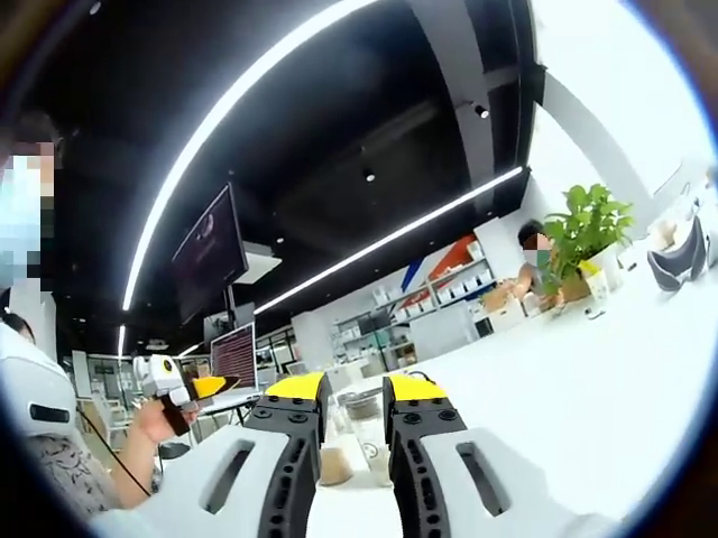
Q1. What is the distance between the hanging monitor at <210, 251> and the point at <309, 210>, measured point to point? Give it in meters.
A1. about 2.843 m

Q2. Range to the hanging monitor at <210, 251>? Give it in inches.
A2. about 31.1 in

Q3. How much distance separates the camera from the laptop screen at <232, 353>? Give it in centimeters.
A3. about 77.7 cm

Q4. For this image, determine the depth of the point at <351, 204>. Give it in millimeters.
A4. about 3687 mm

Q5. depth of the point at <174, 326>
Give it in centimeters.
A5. about 498.7 cm

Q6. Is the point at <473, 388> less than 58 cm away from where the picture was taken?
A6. yes

